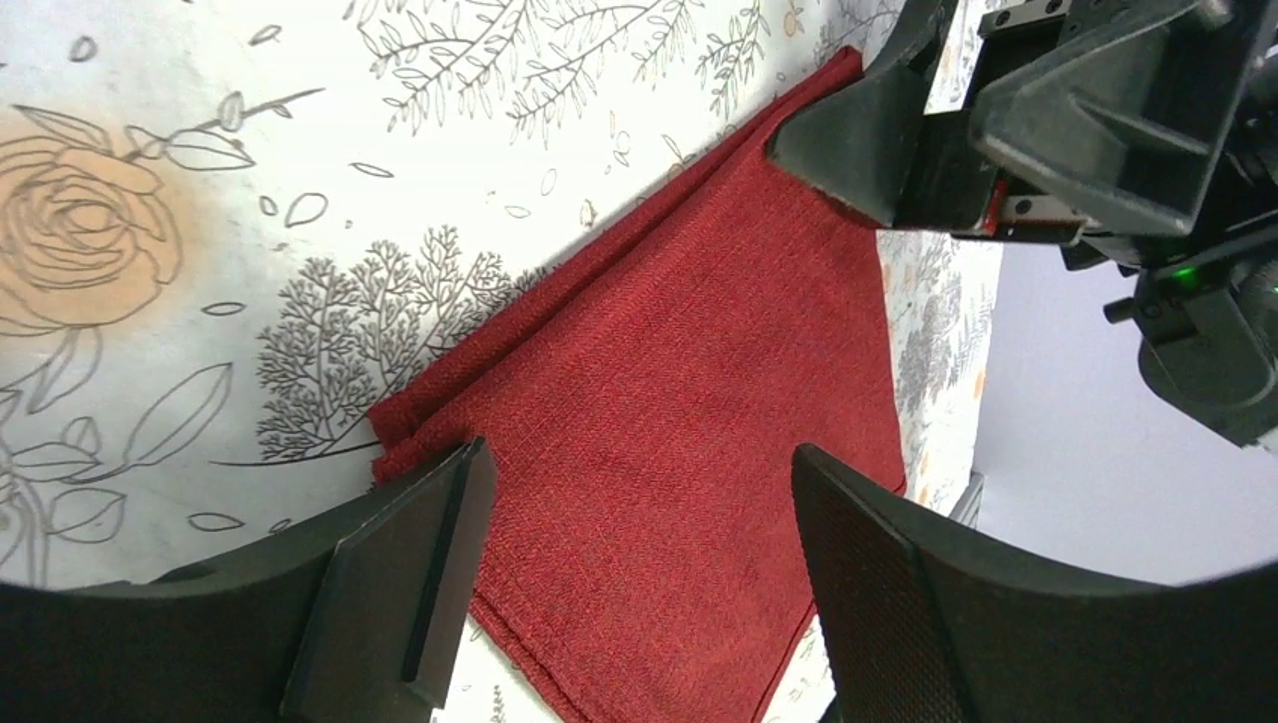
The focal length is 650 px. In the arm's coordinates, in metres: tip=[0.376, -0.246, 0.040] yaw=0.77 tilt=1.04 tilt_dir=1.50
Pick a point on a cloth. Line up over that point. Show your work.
Cloth: at (684, 357)
Where the gripper would land: (545, 423)
Error right in the image: about 0.061 m
Error up in the image: about 0.007 m
Image right, in the arm's axes = (cos(yaw), sin(yaw)) = (cos(0.77), sin(0.77)) = (0.718, 0.696)
Image up, in the arm's axes = (-sin(yaw), cos(yaw)) = (-0.696, 0.718)
Move = error right * image right + error up * image up = 0.061 * (0.718, 0.696) + 0.007 * (-0.696, 0.718) = (0.039, 0.047) m
New position = tip + move = (0.376, -0.246) + (0.039, 0.047) = (0.415, -0.199) m
Distance to move = sqrt(0.039^2 + 0.047^2) = 0.061 m
Lined up before moving (within 0.02 m)? 0.061 >= 0.02, so no
